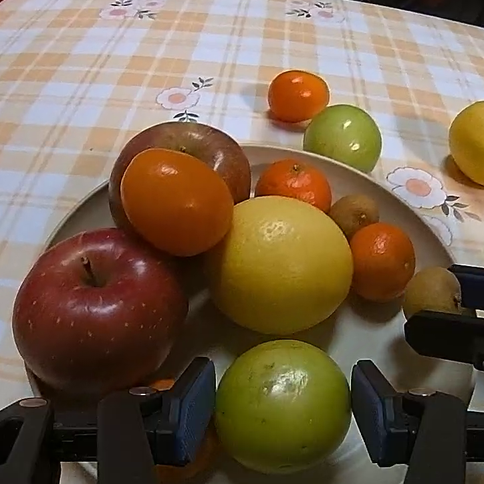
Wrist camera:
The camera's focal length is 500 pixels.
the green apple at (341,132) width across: 4.3 cm
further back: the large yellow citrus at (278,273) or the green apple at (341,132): The green apple
